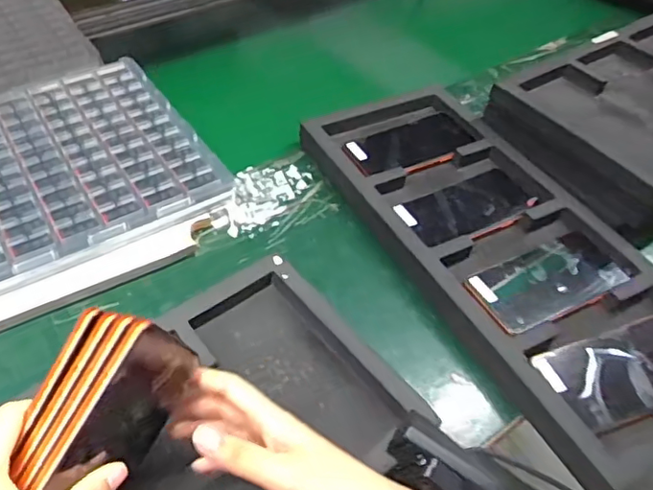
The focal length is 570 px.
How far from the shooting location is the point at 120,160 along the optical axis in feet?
2.069

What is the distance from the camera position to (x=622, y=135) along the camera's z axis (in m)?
0.717

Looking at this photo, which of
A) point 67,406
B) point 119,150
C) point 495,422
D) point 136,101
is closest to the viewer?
point 67,406

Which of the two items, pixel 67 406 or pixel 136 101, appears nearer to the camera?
pixel 67 406

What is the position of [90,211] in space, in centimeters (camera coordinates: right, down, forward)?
(-24.8, -3.5, 57.5)

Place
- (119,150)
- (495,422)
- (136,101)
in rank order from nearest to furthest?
1. (495,422)
2. (119,150)
3. (136,101)

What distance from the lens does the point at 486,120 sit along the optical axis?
76.5cm

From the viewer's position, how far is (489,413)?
1.838 feet

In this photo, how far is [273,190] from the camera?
2.271 ft

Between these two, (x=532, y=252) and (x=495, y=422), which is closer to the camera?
(x=495, y=422)

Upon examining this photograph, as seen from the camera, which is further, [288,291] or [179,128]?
[179,128]

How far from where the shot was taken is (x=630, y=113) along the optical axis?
758 mm

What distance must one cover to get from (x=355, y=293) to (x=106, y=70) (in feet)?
1.486

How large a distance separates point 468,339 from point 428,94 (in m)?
0.395

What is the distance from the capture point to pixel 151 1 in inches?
38.51

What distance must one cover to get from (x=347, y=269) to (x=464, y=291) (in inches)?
4.77

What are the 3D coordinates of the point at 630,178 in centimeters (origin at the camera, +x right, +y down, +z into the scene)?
(31.9, -7.3, 66.2)

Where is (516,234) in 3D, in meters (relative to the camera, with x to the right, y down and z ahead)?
(0.207, -0.014, 0.677)

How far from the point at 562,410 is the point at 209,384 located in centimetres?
30.1

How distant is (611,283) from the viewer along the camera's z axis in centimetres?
63.8

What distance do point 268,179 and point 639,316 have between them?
41.1cm

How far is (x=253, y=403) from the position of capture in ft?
1.316

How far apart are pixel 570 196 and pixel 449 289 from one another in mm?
218
